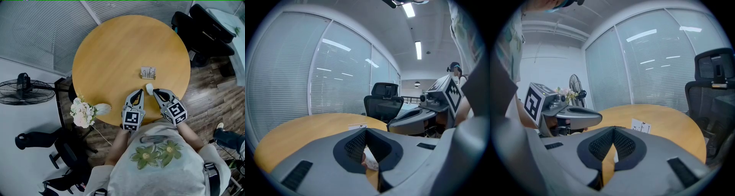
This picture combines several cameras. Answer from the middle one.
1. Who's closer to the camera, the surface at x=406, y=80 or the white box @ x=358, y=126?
the white box @ x=358, y=126
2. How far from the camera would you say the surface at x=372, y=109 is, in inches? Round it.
about 29 inches
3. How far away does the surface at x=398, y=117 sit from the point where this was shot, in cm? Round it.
about 14 centimeters
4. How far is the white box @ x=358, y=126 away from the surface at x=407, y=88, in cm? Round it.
about 476 centimeters
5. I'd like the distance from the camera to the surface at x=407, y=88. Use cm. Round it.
about 380 centimeters
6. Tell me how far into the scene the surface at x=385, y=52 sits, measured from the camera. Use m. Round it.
about 1.87 meters
